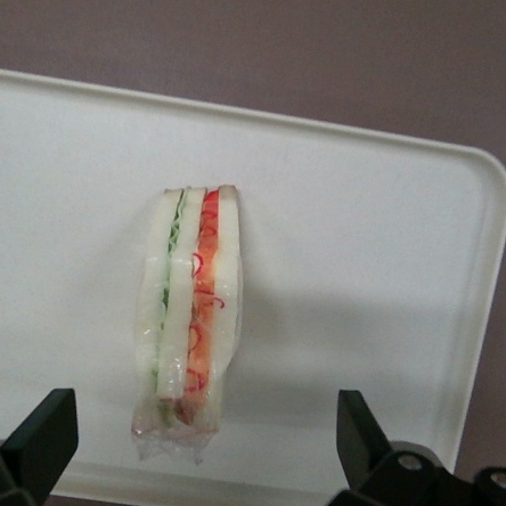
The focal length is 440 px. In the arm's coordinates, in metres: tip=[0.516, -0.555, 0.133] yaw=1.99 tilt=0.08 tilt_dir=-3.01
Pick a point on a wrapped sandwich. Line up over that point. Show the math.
Wrapped sandwich: pixel (190, 316)
Where the gripper would land: (214, 363)
Gap right in the picture ≈ -0.012 m
Gap up in the picture ≈ 0.018 m
Picture right, in the arm's axes = (cos(yaw), sin(yaw)) = (cos(1.99), sin(1.99)) = (-0.407, 0.913)
Picture up, in the arm's axes = (-sin(yaw), cos(yaw)) = (-0.913, -0.407)
Move = gap right · picture right + gap up · picture up = -0.012 · (-0.407, 0.913) + 0.018 · (-0.913, -0.407) = (-0.012, -0.018) m
Goal = tip + move = (0.516, -0.555) + (-0.012, -0.018) = (0.504, -0.573) m
Length of the move = √((-0.012)² + (-0.018)²) = 0.022 m
Lined up to begin with (within 0.02 m)? 0.022 ≥ 0.02, so no
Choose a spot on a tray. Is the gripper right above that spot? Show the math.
Tray: pixel (365, 260)
Where the gripper would land: (214, 363)
Gap right in the picture ≈ 0.095 m
Gap up in the picture ≈ 0.036 m
Picture right, in the arm's axes = (cos(yaw), sin(yaw)) = (cos(1.99), sin(1.99)) = (-0.407, 0.913)
Picture up, in the arm's axes = (-sin(yaw), cos(yaw)) = (-0.913, -0.407)
Move = gap right · picture right + gap up · picture up = 0.095 · (-0.407, 0.913) + 0.036 · (-0.913, -0.407) = (-0.072, 0.072) m
Goal = tip + move = (0.516, -0.555) + (-0.072, 0.072) = (0.444, -0.483) m
Length of the move = √((-0.072)² + 0.072²) = 0.102 m
Lined up (within 0.02 m)? 0.102 ≥ 0.02, so no
